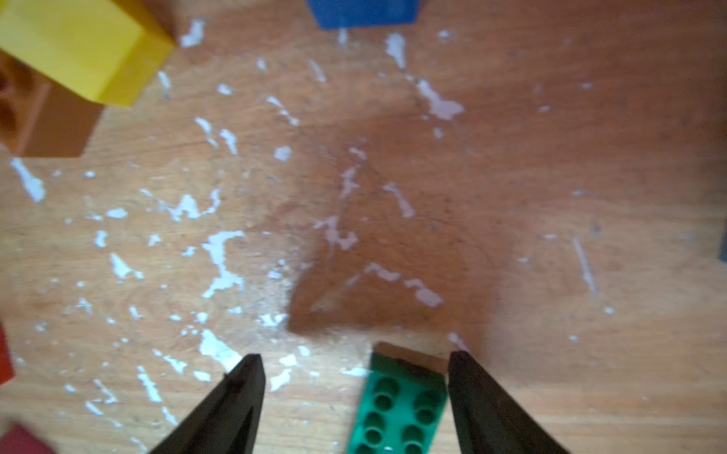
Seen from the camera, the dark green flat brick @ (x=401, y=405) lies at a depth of 9.9 centimeters.
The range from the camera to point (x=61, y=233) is 11.9 centimeters.
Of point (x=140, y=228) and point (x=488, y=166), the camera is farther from point (x=140, y=228).
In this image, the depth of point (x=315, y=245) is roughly 10.2 centimeters.
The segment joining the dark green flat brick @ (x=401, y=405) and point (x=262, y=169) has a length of 10.2 centimeters.
